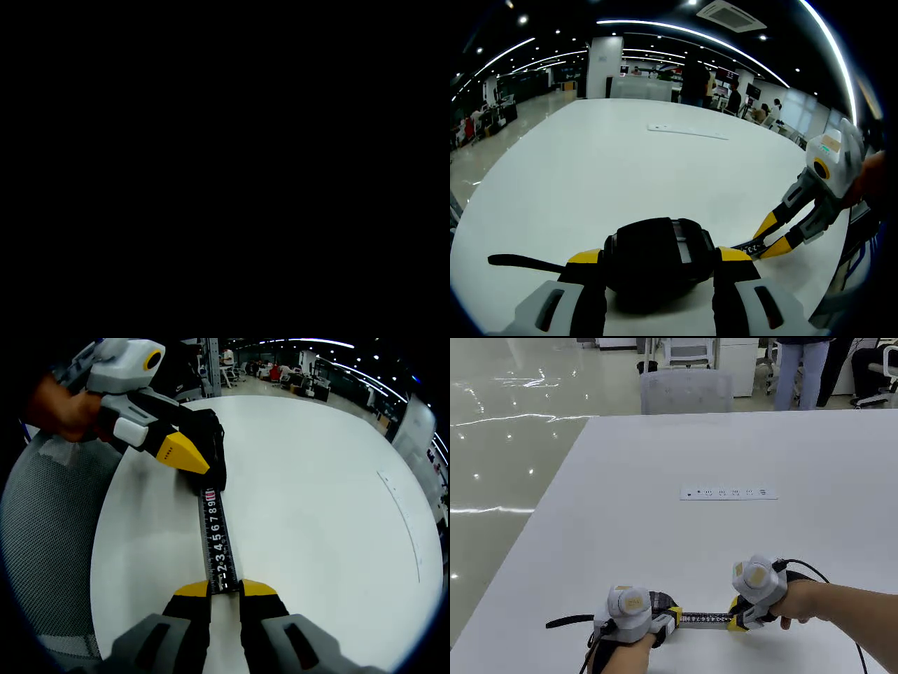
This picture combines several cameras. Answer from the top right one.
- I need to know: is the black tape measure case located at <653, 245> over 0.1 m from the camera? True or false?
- False
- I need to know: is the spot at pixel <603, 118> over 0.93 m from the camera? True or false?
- False
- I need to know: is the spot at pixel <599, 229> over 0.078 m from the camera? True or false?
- True
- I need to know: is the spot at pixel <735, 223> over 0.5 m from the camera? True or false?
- False
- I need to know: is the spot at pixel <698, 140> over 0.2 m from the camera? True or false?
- True
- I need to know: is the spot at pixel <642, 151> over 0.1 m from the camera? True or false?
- True
